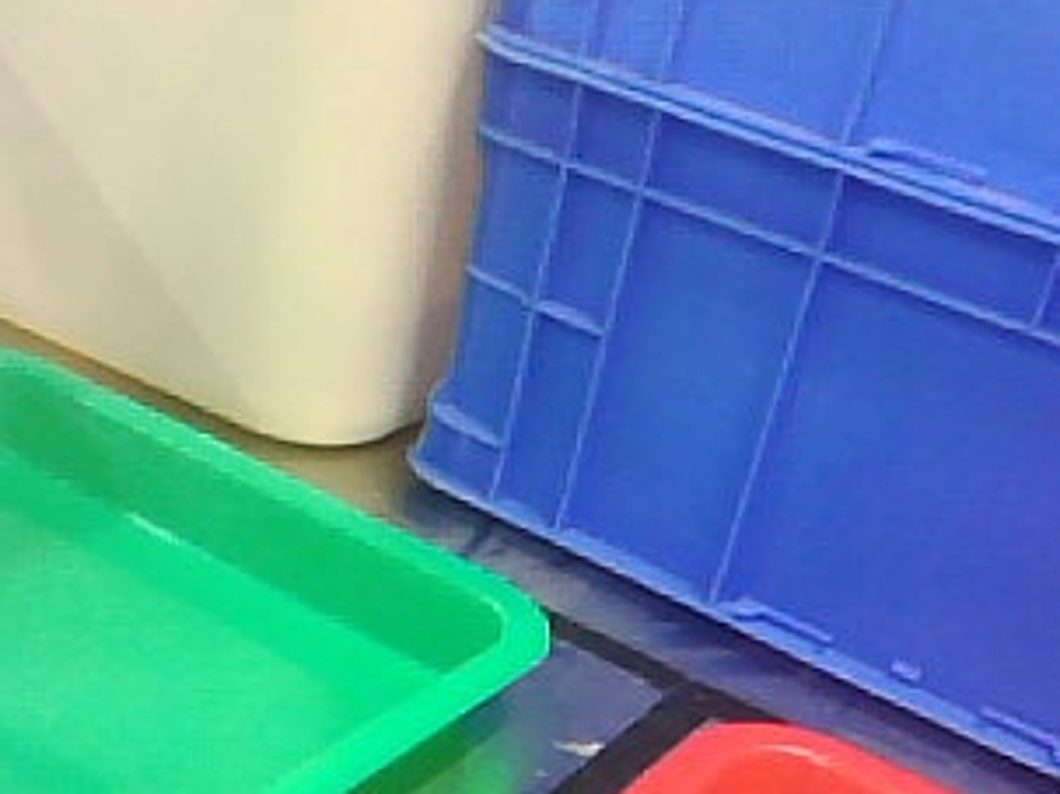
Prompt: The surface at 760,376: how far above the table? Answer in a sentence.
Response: Measured up from the table, the surface at 760,376 is at 91 mm.

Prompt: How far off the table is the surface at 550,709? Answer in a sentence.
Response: Relative to the table, the height of the surface at 550,709 is 0 mm.

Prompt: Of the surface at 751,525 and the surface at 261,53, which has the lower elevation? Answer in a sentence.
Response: The one that's lower is the surface at 751,525.

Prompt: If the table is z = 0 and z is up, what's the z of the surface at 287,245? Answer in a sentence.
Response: The surface at 287,245 is 82 mm above the table.

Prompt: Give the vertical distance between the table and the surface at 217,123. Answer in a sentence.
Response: The surface at 217,123 is 118 mm above the table.

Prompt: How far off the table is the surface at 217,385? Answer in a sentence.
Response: Measured up from the table, the surface at 217,385 is at 19 mm.

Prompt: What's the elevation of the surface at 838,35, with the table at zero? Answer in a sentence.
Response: Relative to the table, the height of the surface at 838,35 is 197 mm.

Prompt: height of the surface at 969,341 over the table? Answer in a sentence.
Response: Relative to the table, the height of the surface at 969,341 is 125 mm.

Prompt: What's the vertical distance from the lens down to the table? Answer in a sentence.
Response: The lens's height over the table is 279 mm.

